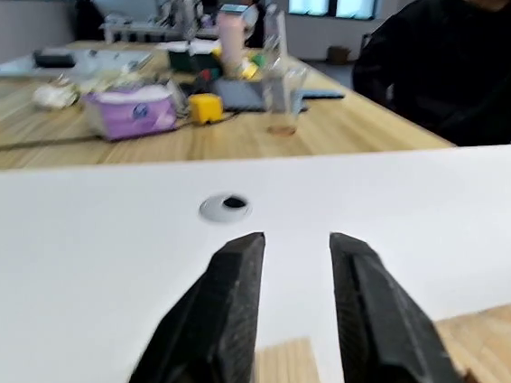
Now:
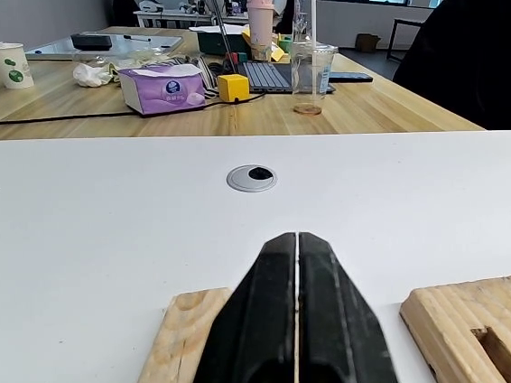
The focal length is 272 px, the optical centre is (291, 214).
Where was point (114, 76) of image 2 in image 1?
[77, 98]
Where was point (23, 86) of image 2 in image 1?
out of view
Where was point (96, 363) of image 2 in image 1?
out of view
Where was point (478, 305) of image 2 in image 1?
[458, 345]
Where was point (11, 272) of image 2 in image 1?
out of view
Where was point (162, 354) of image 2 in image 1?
out of view
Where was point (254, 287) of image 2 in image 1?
on the gripper
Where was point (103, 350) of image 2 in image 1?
out of view
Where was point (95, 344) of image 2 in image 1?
out of view
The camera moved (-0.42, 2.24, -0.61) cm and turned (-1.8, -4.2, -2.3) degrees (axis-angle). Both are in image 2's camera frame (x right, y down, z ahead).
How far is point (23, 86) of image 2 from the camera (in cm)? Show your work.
Same point in image 1: out of view, so can't triangulate
Estimated depth ≈ 54.4 cm
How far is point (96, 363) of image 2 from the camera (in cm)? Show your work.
Same point in image 1: out of view, so can't triangulate
Estimated depth ≈ 14.6 cm
